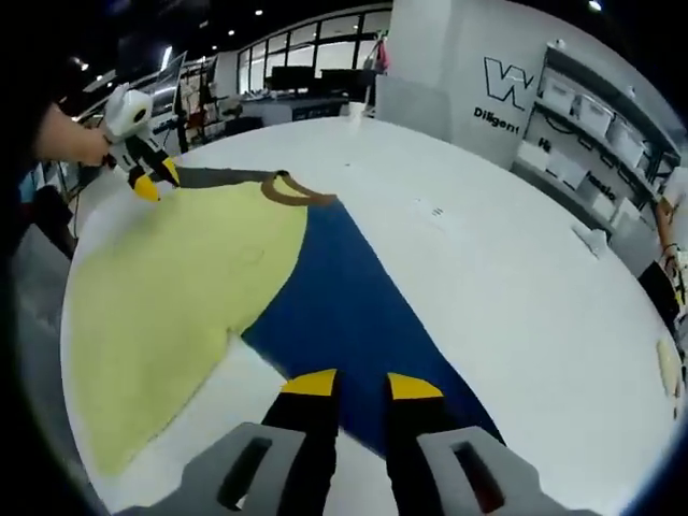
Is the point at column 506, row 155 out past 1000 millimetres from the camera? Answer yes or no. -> yes
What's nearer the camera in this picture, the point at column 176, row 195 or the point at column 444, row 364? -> the point at column 444, row 364
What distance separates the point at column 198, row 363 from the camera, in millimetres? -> 132 millimetres
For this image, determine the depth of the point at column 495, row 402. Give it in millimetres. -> 137 millimetres
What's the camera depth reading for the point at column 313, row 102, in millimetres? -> 1774 millimetres
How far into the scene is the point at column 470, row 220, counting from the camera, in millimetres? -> 320 millimetres
